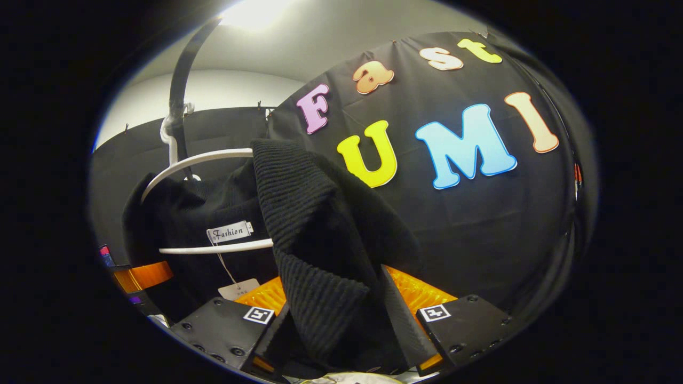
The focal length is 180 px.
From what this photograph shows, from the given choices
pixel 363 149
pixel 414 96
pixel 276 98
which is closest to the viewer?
pixel 414 96

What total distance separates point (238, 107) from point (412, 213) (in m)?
1.41

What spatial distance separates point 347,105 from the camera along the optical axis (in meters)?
0.80

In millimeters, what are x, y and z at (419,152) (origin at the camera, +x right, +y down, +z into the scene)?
(305, -197, 617)

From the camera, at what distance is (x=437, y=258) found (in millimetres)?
586

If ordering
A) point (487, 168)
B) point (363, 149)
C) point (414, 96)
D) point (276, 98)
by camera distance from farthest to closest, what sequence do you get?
point (276, 98), point (363, 149), point (414, 96), point (487, 168)

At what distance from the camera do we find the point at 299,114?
100.5cm

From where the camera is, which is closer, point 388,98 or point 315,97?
point 388,98

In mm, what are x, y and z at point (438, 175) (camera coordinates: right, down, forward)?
(364, -91, 577)

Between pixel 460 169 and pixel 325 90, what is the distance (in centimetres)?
89.3

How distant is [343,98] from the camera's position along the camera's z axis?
0.81 m

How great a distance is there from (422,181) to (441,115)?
0.32 metres

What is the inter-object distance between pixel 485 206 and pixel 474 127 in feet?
1.10

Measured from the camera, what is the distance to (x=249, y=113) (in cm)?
102.8

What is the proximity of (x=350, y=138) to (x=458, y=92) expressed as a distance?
1.925 feet

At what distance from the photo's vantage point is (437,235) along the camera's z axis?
59.2cm

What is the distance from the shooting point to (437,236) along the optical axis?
23.30 inches

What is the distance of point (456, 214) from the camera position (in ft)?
1.77

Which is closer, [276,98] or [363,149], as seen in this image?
[363,149]

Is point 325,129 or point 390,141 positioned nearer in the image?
point 390,141

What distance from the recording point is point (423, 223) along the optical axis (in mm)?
628

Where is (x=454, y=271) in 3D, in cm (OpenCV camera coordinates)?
(46.2, 35.5, 53.3)

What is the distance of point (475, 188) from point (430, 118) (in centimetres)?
35.3
